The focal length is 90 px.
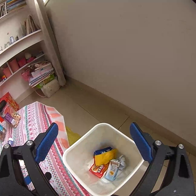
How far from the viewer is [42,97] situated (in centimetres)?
103.2

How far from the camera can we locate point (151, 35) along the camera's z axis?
10.00 inches

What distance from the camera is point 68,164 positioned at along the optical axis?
0.867 ft

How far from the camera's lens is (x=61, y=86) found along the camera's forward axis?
1.098 metres

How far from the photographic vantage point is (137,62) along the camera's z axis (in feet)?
1.264

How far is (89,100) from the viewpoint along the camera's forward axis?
0.850m

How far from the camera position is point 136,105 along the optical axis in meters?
0.549

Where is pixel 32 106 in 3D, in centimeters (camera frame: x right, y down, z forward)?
(-44.8, 5.7, 51.9)

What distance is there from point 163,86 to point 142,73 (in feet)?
0.383

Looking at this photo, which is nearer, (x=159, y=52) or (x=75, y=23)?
(x=159, y=52)

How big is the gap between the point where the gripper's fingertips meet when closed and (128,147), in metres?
0.268

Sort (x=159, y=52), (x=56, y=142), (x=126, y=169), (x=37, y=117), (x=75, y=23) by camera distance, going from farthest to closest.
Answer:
(x=75, y=23), (x=37, y=117), (x=126, y=169), (x=56, y=142), (x=159, y=52)

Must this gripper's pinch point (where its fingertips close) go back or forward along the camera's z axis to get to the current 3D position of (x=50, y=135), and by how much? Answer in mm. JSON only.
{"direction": "back", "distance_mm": 44}

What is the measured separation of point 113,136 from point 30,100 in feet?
3.987

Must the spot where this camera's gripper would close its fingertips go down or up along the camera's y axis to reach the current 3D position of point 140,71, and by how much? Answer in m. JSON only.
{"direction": "up", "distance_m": 0.164}

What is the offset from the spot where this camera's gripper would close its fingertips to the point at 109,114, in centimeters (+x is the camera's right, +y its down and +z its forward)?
(9.1, 9.0, 57.6)

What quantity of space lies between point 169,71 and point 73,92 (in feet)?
2.936

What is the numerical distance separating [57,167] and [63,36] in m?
0.936

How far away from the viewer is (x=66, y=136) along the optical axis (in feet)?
1.450

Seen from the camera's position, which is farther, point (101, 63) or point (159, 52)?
point (101, 63)

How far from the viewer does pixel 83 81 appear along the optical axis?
35.12 inches

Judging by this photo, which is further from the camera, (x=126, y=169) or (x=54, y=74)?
(x=54, y=74)

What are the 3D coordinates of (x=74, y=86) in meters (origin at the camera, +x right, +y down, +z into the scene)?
(-0.273, -0.127, 1.049)

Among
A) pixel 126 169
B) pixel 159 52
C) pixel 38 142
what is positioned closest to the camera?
pixel 38 142

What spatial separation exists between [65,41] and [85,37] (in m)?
0.321

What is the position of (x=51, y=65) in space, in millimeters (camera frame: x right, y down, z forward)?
(-522, -376, 920)

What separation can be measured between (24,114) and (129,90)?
686 millimetres
